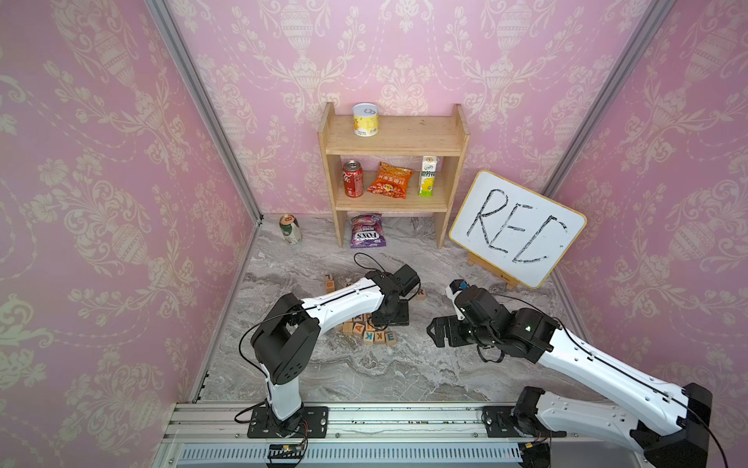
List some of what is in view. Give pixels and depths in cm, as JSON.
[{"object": "green white can", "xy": [290, 227], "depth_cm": 105.7}, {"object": "white board yellow rim", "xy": [515, 234], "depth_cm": 93.7}, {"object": "yellow green drink carton", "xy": [429, 164], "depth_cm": 89.5}, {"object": "wooden board easel", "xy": [510, 282], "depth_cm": 97.2}, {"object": "aluminium base rail", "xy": [495, 430], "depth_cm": 73.8}, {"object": "yellow cup can", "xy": [365, 115], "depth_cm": 80.9}]
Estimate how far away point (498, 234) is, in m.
0.973
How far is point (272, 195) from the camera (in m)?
1.185
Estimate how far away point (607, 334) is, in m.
0.882
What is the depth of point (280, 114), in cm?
92.8
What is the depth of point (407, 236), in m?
1.168
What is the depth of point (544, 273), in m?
0.910
